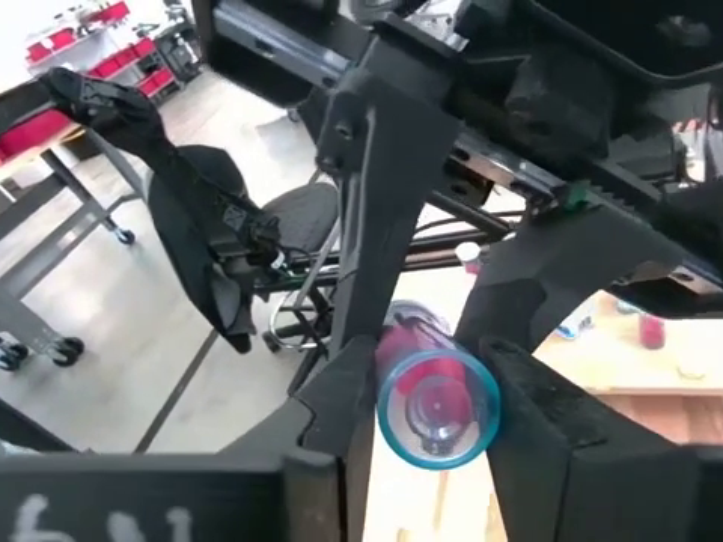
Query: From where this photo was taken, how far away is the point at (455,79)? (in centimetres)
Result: 11.7cm
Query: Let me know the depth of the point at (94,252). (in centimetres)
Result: 397.0cm
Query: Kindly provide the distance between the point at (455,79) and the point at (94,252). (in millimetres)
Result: 4428mm
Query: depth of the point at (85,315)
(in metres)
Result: 3.151m
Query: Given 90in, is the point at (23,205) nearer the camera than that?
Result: no
